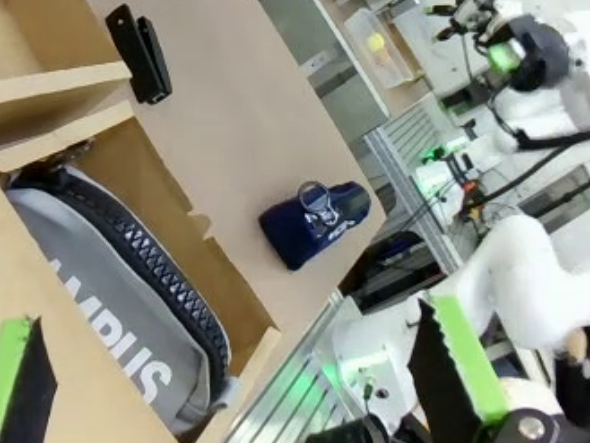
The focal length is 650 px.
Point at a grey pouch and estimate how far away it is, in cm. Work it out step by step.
Pixel: (158, 327)
Opposite edges: (40, 165), (216, 407)
Apparent size = sqrt((216 - 40)**2 + (407 - 165)**2) = 299 px
Actual size ~ 20.1 cm
Depth = focal length * actual size / apparent size = 650 * 20.1 / 299 = 43.7 cm
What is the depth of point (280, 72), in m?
1.101
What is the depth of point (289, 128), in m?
1.010
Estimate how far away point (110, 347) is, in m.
0.392
